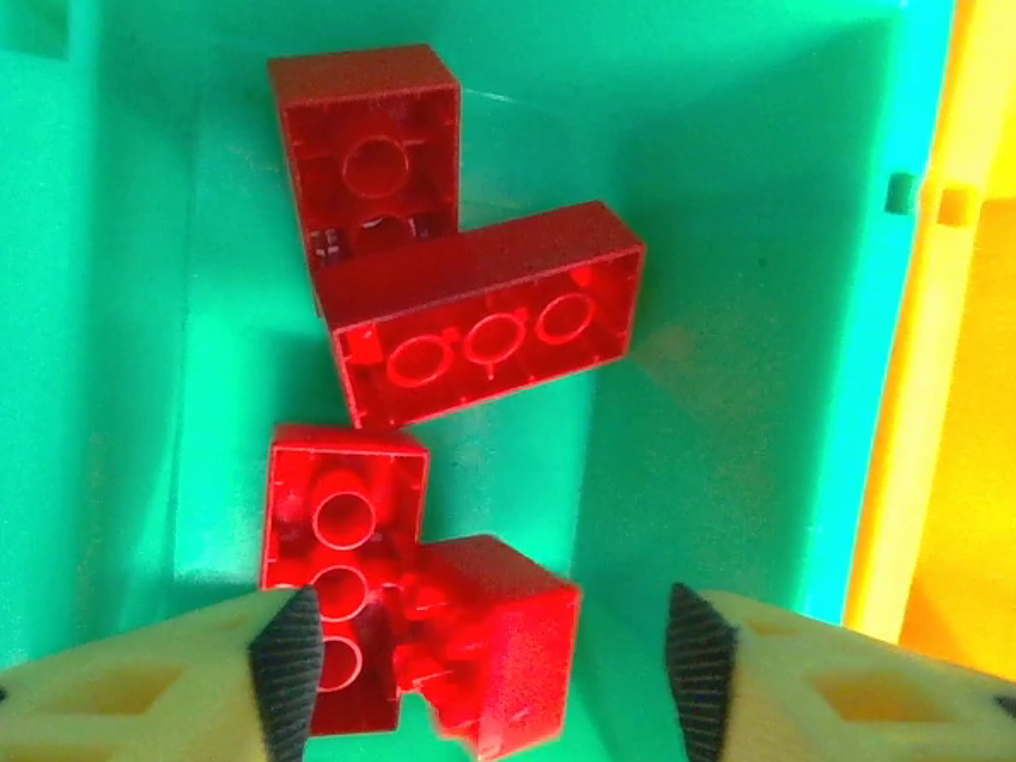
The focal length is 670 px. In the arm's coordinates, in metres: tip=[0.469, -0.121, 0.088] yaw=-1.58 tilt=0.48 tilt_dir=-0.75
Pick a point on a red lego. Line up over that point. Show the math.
Red lego: pixel (494, 644)
Going straight down, the gripper lands at: (418, 514)
Error right in the picture ≈ 0.011 m
Error up in the picture ≈ -0.023 m
Picture right, in the arm's axes = (cos(yaw), sin(yaw)) = (cos(-1.58), sin(-1.58)) = (-0.009, -1.000)
Picture up, in the arm's axes = (-sin(yaw), cos(yaw)) = (1.000, -0.009)
Move = error right * picture right + error up * picture up = 0.011 * (-0.009, -1.000) + (-0.023) * (1.000, -0.009) = (-0.023, -0.011) m
Goal = tip + move = (0.469, -0.121) + (-0.023, -0.011) = (0.446, -0.132) m
Distance to move = sqrt((-0.023)^2 + (-0.011)^2) = 0.025 m
Already lined up (within 0.02 m)? 0.025 >= 0.02, so no
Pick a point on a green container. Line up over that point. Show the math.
Green container: pixel (707, 175)
Going straight down, the gripper lands at: (418, 514)
Error right in the picture ≈ 0.055 m
Error up in the picture ≈ 0.069 m
Picture right, in the arm's axes = (cos(yaw), sin(yaw)) = (cos(-1.58), sin(-1.58)) = (-0.009, -1.000)
Picture up, in the arm's axes = (-sin(yaw), cos(yaw)) = (1.000, -0.009)
Move = error right * picture right + error up * picture up = 0.055 * (-0.009, -1.000) + 0.069 * (1.000, -0.009) = (0.069, -0.056) m
Goal = tip + move = (0.469, -0.121) + (0.069, -0.056) = (0.538, -0.177) m
Distance to move = sqrt(0.069^2 + (-0.056)^2) = 0.089 m
Already lined up (within 0.02 m)? 0.089 >= 0.02, so no
